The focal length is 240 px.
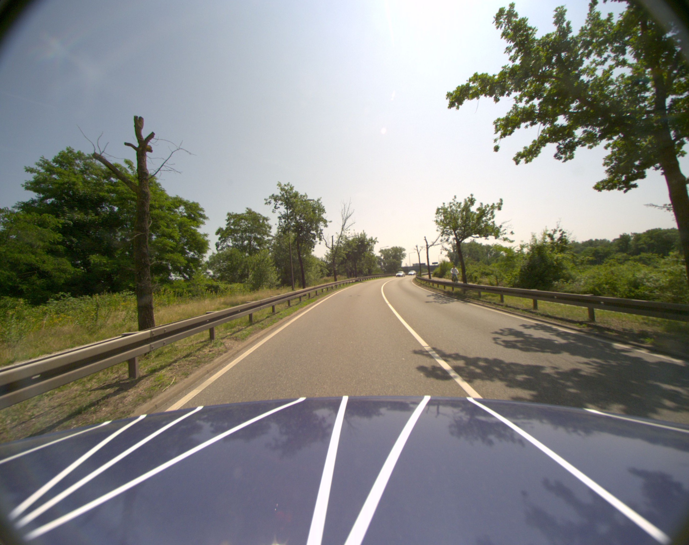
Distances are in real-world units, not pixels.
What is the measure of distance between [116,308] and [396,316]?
44.5 feet

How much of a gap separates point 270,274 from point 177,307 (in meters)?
15.4

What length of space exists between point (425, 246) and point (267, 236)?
89.1 ft

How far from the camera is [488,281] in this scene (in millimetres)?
19350

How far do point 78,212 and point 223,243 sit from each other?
941 inches

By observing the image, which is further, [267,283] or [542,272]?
[267,283]

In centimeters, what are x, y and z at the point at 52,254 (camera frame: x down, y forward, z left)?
(-138, 1589, 1928)

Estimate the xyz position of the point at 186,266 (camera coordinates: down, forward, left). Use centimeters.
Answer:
(-75, 2151, 1419)

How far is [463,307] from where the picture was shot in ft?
35.4

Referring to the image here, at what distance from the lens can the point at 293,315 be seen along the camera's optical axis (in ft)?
31.2

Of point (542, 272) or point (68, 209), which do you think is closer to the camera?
point (542, 272)

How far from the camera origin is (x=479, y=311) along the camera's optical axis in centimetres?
968

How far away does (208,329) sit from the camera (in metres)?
4.97

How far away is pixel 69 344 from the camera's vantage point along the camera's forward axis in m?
6.10

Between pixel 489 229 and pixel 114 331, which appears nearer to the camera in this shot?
pixel 114 331

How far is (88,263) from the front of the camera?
636 inches

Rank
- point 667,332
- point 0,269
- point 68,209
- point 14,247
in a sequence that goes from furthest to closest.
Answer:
point 68,209 → point 14,247 → point 0,269 → point 667,332

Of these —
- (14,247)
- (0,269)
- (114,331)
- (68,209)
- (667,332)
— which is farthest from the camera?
(68,209)

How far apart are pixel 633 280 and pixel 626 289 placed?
46cm

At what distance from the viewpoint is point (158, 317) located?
953cm

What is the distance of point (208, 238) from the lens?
23349mm

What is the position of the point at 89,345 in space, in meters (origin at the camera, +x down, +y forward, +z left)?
(1.84, 6.35, 6.73)

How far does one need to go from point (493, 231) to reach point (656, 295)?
7.15 meters
